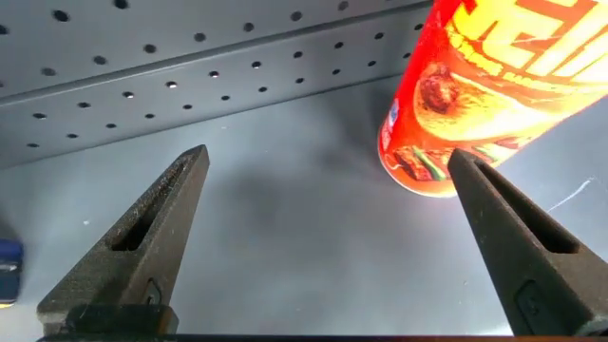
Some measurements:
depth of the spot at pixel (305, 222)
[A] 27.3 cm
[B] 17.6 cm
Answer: B
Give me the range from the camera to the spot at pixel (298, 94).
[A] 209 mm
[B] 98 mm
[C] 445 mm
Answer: A
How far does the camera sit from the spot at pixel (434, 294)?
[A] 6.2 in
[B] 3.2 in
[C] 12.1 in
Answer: A
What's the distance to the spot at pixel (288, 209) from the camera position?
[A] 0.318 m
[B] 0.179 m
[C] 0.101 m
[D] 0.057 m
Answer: B
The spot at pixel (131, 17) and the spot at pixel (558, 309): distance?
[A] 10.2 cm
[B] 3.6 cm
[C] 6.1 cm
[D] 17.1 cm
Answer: D
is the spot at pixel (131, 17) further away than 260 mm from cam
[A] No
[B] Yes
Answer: A
